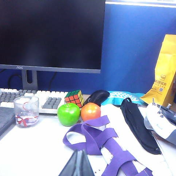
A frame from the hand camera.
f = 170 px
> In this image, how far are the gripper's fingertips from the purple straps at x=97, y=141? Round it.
Around 38 centimetres to the purple straps at x=97, y=141.
